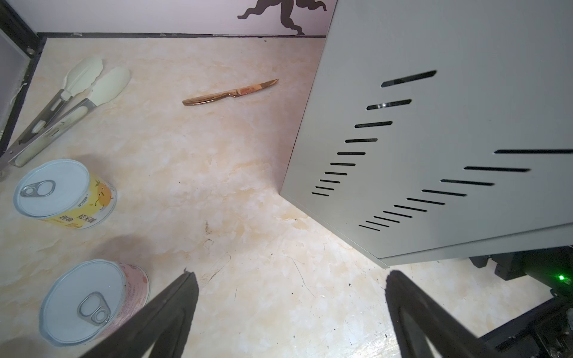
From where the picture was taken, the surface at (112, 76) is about 38.2cm away.
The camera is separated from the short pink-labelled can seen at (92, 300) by 21.1cm.
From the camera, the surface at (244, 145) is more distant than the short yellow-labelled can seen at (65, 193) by 14.0cm.
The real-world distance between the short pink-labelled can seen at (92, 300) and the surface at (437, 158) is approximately 34.7cm.
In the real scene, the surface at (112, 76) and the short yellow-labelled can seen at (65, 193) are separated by 24.1cm, point to point.
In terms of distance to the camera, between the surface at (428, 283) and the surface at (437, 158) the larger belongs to the surface at (428, 283).
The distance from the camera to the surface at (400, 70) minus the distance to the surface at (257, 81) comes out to -35.3cm.
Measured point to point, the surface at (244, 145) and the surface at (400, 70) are 31.3cm apart.
